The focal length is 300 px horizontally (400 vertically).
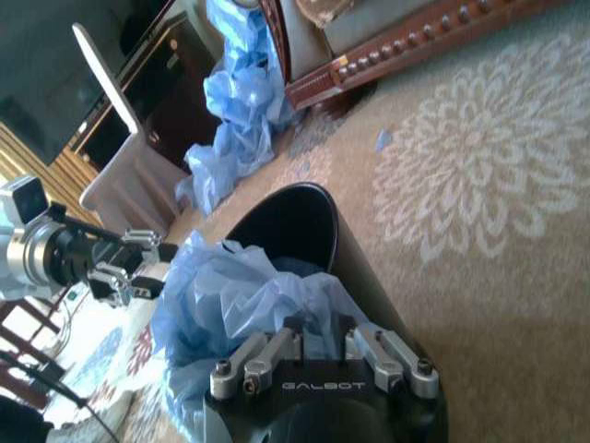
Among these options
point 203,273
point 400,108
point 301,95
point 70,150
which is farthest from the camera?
point 70,150

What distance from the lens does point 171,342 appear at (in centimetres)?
30.8

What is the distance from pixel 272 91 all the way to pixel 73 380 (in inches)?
55.27

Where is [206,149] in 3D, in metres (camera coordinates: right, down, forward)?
(-0.432, -0.276, 1.425)

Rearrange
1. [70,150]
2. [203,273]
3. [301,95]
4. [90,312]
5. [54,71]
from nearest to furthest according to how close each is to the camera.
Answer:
[203,273], [301,95], [90,312], [54,71], [70,150]

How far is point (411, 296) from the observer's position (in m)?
0.496

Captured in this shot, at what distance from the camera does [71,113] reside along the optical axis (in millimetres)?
2389

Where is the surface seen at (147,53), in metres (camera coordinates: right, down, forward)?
(-1.055, -0.915, 2.098)

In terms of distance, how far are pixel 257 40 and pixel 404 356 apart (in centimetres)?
143.0

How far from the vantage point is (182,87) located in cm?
219.6

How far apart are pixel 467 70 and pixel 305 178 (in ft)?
1.614

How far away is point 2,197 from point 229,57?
127.6cm

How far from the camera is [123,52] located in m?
2.272

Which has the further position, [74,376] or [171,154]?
[171,154]

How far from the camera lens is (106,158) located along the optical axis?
2.167 metres

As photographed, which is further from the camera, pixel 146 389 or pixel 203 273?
pixel 146 389

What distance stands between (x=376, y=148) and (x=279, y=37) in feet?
1.401

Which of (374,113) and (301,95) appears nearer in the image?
(374,113)

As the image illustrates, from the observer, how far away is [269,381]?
0.407ft

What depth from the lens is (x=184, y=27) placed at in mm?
2239

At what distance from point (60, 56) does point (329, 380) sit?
2.879m

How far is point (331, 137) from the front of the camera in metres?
1.023

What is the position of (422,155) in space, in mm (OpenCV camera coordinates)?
(278, -118, 665)
